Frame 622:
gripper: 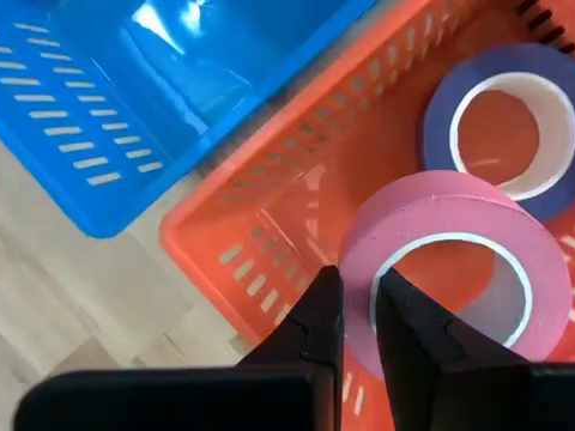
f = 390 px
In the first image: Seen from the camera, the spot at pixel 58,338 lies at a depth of 202 millimetres.
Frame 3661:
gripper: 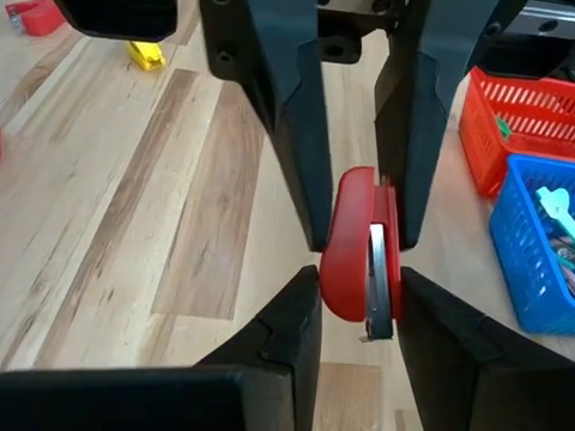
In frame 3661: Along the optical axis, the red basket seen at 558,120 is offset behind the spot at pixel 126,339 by 142 millimetres.
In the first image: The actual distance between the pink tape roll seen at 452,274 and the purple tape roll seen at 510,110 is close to 71 millimetres.
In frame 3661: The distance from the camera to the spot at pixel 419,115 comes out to 105 millimetres.
